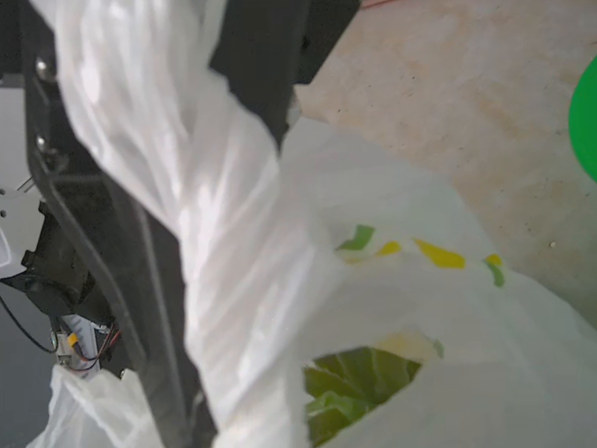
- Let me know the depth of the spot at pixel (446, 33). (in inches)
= 19
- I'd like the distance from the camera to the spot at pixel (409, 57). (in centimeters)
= 50
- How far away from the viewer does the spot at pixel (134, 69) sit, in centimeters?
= 6
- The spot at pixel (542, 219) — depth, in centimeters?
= 39
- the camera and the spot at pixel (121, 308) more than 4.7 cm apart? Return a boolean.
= True
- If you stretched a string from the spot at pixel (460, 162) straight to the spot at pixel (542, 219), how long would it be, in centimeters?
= 7
